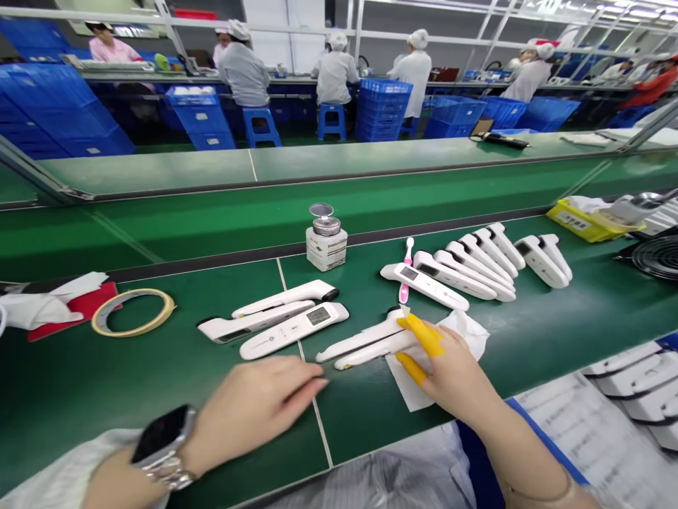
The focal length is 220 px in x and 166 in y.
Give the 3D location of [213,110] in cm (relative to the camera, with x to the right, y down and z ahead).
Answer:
(-115.7, -175.3, 205.4)

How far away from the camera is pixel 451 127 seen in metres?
2.88

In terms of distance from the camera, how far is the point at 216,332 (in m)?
0.28

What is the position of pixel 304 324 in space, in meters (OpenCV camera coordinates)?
(-0.045, 0.123, 0.292)

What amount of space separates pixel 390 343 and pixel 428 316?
102 millimetres

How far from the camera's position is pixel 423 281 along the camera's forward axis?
35.5 centimetres

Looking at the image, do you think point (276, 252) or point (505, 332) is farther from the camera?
point (276, 252)

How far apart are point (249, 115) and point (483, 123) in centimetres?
286.2

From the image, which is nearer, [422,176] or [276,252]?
[276,252]

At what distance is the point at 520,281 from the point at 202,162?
95.9 cm

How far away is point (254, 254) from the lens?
431mm

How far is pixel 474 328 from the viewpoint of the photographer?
312 mm

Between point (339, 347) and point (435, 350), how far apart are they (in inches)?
4.37

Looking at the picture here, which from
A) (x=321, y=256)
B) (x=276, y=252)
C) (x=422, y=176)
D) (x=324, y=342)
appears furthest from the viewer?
(x=422, y=176)

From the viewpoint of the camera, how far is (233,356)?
0.29 meters

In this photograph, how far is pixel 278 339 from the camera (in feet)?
0.94

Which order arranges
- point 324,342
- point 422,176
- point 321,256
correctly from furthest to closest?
1. point 422,176
2. point 321,256
3. point 324,342

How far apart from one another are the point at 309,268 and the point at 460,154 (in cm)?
93.4

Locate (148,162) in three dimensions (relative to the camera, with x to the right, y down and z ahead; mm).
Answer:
(-608, -387, 707)

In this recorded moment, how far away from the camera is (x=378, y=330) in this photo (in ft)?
0.95

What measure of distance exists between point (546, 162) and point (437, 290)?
0.95 meters

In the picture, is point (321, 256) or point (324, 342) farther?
point (321, 256)

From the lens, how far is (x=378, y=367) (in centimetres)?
28.0
